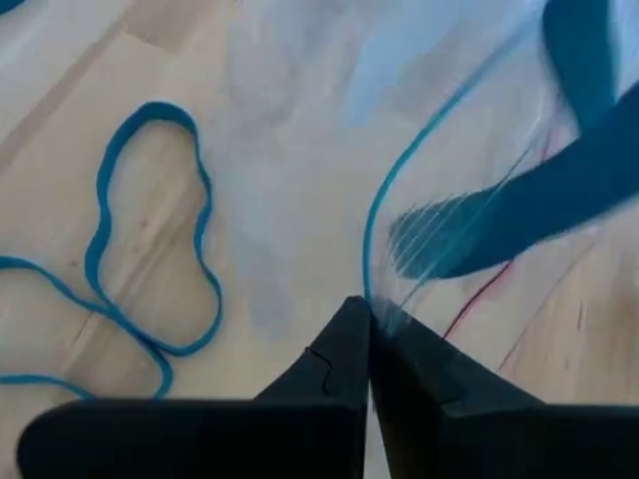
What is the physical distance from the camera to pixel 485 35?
344 millimetres

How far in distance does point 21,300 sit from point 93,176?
7.9 cm

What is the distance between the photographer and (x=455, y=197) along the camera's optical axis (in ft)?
0.93

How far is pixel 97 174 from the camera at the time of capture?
0.25 m

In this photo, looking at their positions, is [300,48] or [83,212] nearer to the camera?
[83,212]

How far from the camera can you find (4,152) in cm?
24.8

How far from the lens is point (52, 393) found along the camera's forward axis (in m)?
0.21

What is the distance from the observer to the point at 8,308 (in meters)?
0.22

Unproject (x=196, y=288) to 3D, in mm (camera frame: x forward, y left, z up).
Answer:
(238, 68, -27)

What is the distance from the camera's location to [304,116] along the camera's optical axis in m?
0.29

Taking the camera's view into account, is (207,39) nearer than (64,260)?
No

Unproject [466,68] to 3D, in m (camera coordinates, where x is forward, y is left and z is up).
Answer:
(0.328, -0.112, 0.130)

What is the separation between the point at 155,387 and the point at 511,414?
0.702 ft

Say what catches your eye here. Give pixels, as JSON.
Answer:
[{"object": "wide teal band", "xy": [611, 120]}, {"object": "clear plastic bag", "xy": [458, 173]}]

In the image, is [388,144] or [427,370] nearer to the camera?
[427,370]

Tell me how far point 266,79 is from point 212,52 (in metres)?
0.04

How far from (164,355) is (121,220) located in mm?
82

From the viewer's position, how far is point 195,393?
218 mm
